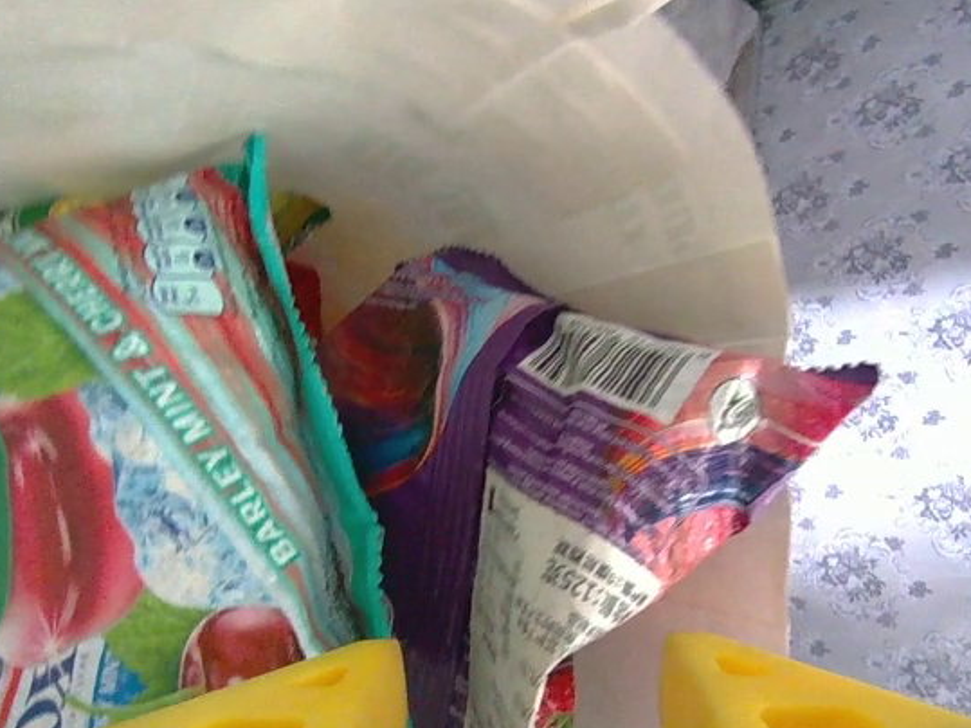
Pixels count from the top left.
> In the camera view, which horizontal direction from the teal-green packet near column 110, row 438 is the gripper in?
right
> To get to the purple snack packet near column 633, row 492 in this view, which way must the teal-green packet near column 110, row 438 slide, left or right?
right
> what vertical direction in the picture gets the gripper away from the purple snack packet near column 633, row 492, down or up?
down
